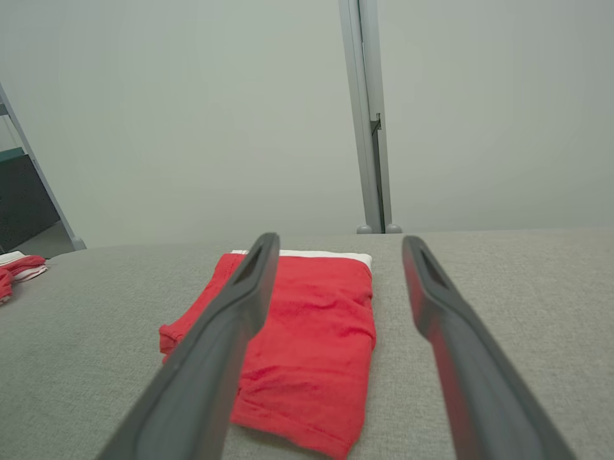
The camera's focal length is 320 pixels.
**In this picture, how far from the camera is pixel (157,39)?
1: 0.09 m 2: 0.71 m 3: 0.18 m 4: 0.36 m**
2

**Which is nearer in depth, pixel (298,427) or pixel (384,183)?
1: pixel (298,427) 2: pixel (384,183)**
1

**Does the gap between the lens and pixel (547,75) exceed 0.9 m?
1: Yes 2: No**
2

